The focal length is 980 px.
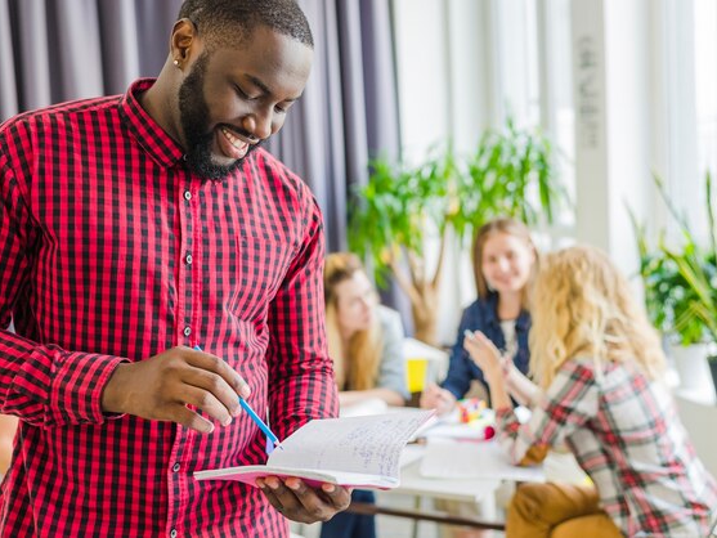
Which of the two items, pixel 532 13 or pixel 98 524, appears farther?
pixel 532 13

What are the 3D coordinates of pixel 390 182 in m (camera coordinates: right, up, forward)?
(0.18, 0.49, 5.50)

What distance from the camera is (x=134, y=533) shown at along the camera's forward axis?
1245mm

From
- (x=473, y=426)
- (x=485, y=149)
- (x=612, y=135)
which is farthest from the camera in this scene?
(x=485, y=149)

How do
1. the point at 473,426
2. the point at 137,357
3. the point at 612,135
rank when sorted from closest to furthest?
the point at 137,357, the point at 473,426, the point at 612,135

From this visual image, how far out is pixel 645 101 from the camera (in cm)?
447

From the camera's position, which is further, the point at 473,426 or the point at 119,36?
the point at 119,36

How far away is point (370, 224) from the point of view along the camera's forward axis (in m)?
5.52

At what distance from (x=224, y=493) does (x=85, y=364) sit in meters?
0.29

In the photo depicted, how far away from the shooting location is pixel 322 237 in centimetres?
146

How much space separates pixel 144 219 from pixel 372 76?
15.5ft

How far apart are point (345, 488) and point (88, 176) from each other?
51 cm

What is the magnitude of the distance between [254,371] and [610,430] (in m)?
1.53

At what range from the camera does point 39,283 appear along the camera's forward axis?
1.22 metres

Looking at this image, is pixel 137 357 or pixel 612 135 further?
pixel 612 135

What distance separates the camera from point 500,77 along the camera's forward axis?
603 centimetres

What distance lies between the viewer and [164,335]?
4.04ft

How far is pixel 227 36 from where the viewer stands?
1.23m

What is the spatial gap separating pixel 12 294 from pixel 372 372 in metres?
2.50

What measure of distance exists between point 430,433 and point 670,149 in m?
2.17

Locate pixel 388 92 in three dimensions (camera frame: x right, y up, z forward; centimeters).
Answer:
(18, 106, 589)

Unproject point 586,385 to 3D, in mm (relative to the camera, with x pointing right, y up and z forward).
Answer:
(596, -305, 2567)

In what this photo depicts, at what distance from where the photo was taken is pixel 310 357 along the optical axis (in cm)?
144
